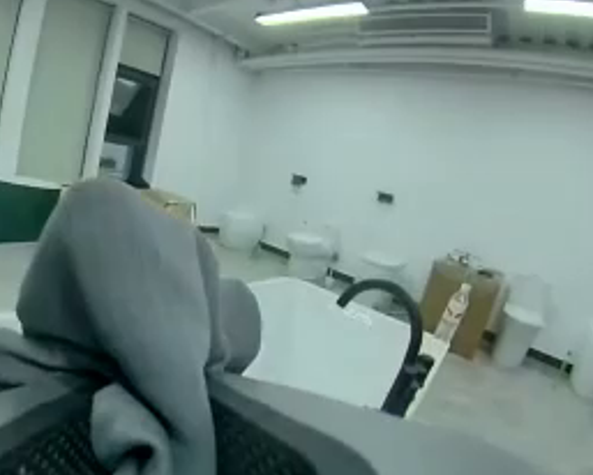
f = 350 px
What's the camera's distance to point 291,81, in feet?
14.7 feet

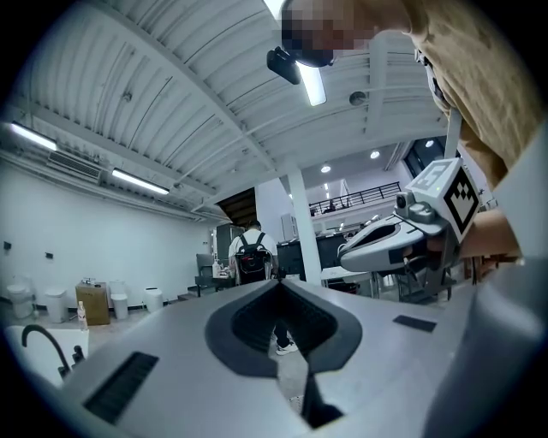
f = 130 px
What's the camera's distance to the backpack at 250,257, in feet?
3.8 feet

